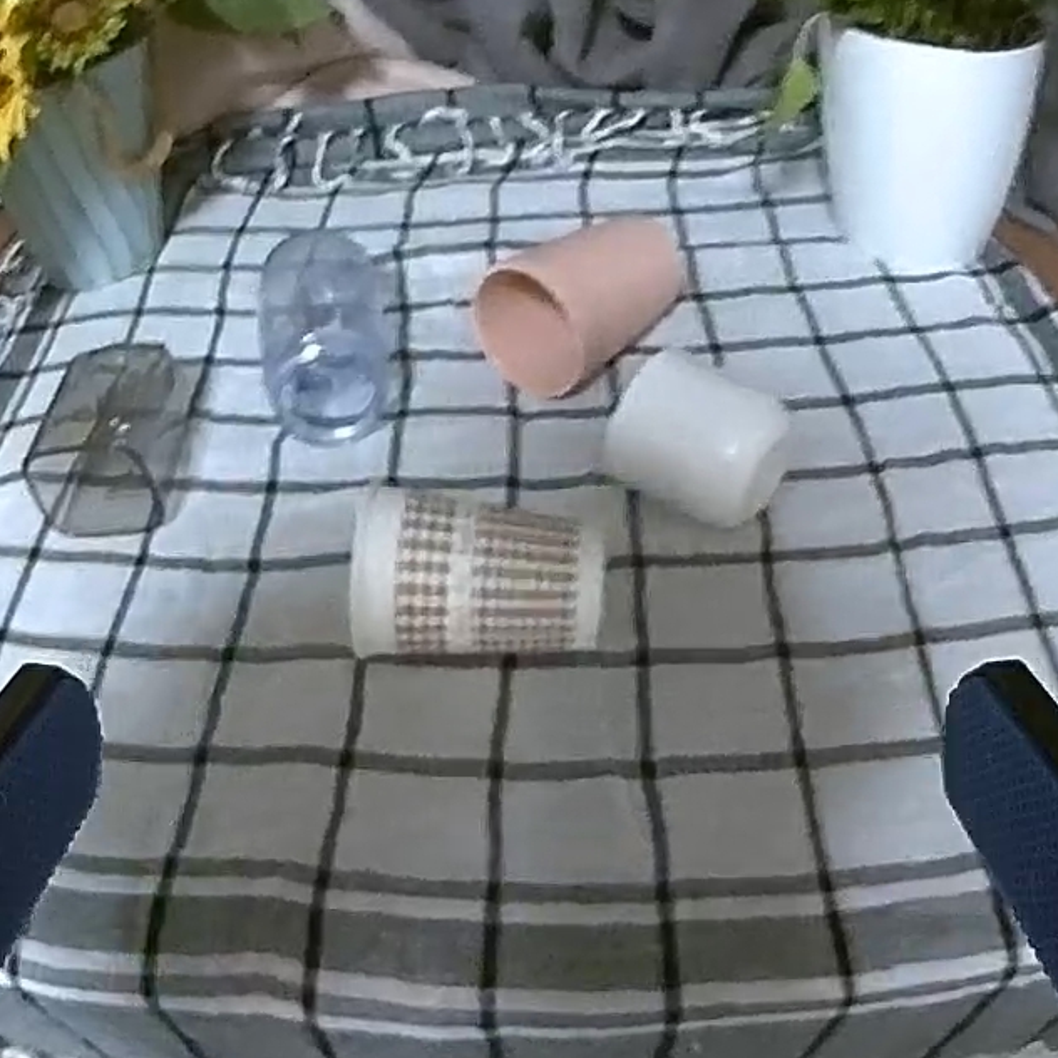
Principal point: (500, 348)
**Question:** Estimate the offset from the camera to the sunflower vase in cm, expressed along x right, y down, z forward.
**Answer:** (-25.6, -17.0, 50.4)

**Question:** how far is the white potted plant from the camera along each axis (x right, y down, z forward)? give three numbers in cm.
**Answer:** (22.5, -16.1, 51.6)

